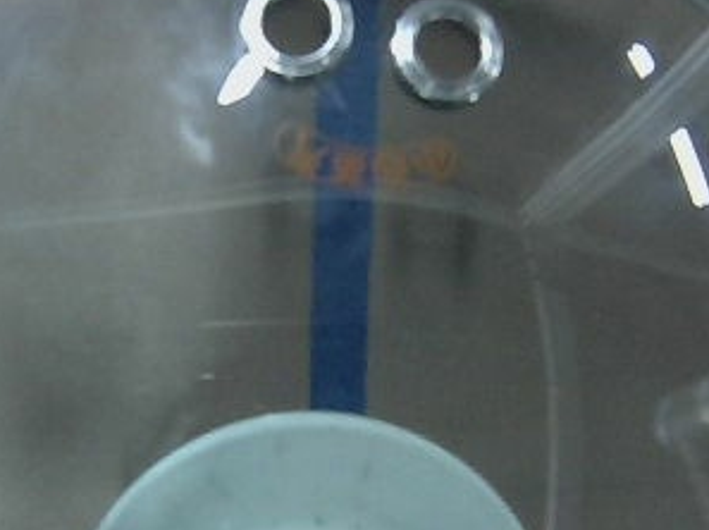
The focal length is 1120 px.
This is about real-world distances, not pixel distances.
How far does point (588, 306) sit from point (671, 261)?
0.02 meters

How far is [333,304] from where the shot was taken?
0.20 meters

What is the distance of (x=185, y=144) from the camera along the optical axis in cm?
19.2

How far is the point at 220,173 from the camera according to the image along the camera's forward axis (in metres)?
0.19

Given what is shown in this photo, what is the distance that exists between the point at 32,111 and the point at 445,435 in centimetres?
9.2

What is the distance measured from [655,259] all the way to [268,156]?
7.1 cm

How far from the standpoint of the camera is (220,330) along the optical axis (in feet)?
0.64

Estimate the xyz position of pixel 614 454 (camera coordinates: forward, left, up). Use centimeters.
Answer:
(20.6, -4.7, -3.5)

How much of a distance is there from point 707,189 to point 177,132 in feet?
0.30

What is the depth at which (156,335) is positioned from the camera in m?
0.19

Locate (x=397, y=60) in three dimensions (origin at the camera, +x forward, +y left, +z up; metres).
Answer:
(0.197, -0.007, 0.035)

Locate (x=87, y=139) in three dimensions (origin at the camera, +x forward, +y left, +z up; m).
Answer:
(0.189, 0.045, 0.021)

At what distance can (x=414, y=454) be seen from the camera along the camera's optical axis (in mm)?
157

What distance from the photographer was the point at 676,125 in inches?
8.00

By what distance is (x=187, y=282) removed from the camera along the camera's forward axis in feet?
0.64

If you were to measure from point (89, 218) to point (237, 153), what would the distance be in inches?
1.09

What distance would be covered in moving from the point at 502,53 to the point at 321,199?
1.56 inches

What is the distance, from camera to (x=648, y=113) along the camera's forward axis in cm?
20.3
